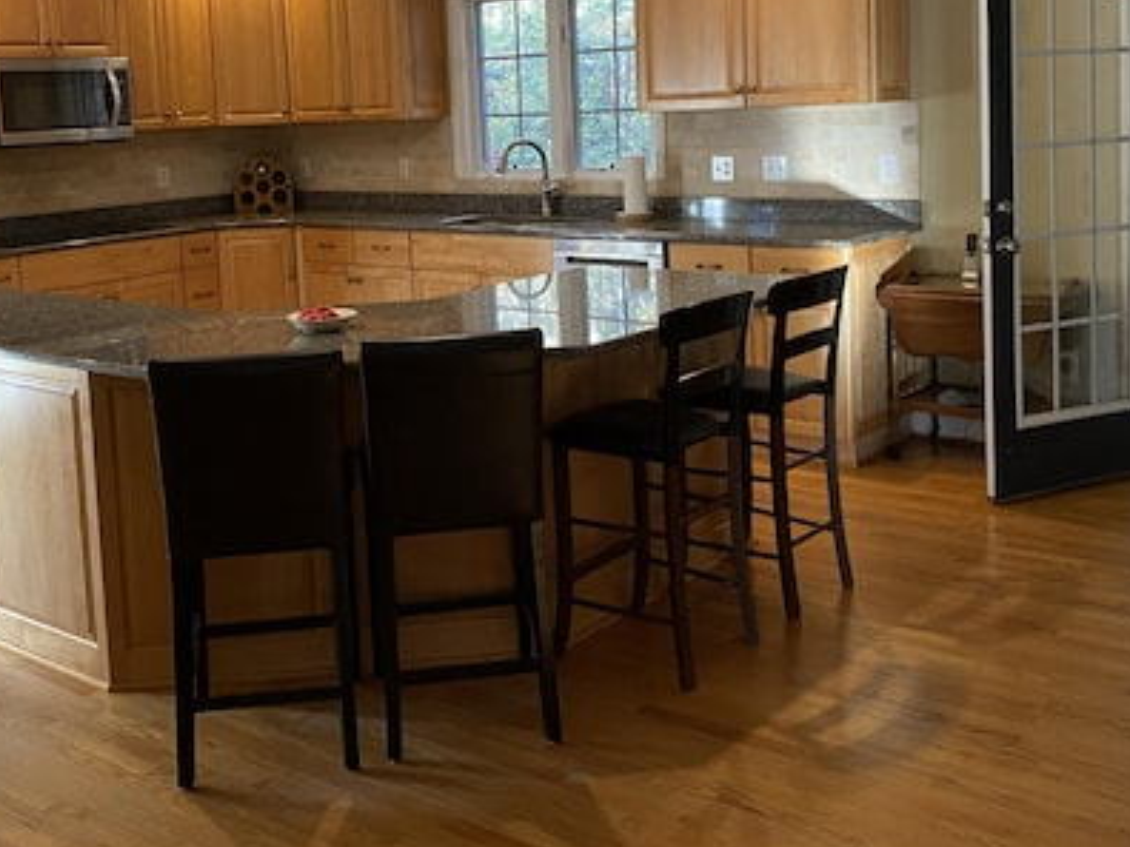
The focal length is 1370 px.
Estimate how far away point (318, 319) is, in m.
3.474
